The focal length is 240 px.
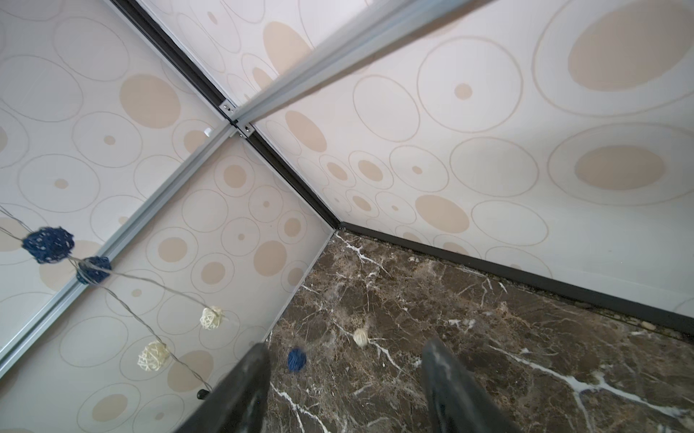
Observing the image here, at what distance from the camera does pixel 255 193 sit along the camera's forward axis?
0.695 meters

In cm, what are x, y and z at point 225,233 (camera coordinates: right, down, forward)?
(-32.6, 4.6, 65.8)

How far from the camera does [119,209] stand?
51.9 cm

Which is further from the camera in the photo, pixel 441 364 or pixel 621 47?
pixel 621 47

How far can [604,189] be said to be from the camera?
251 millimetres

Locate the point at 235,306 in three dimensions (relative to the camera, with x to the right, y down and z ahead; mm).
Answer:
(-317, 245, 698)

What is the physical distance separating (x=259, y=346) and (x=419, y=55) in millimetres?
278

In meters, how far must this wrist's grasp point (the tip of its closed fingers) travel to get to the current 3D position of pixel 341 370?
0.476

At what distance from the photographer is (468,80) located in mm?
244

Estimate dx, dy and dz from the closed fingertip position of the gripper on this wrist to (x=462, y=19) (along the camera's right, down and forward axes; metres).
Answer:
(0.098, -0.206, 0.110)

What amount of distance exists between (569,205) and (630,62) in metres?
0.163

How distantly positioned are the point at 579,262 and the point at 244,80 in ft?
2.101

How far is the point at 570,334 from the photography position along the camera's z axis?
33.3 centimetres

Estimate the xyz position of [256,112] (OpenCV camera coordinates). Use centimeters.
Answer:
(-17.7, -19.2, 48.2)

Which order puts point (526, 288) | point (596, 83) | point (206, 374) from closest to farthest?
point (596, 83)
point (526, 288)
point (206, 374)

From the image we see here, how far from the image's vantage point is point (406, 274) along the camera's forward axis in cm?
54.2

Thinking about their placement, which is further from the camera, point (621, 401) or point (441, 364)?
point (621, 401)

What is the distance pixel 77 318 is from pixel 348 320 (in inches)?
22.26

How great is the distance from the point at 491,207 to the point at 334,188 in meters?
0.390

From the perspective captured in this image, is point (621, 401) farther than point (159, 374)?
No

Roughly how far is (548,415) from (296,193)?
69.2 cm

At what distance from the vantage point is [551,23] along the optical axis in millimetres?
177

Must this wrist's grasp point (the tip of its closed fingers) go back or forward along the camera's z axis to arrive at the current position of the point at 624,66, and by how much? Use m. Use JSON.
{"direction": "forward", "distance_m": 0.078}

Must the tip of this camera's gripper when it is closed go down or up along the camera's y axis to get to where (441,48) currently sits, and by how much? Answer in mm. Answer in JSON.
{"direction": "up", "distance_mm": 200}

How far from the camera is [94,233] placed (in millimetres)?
500

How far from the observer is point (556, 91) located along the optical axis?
20.8 cm

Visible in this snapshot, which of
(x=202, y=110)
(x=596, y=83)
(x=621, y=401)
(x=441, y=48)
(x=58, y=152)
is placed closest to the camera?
(x=596, y=83)
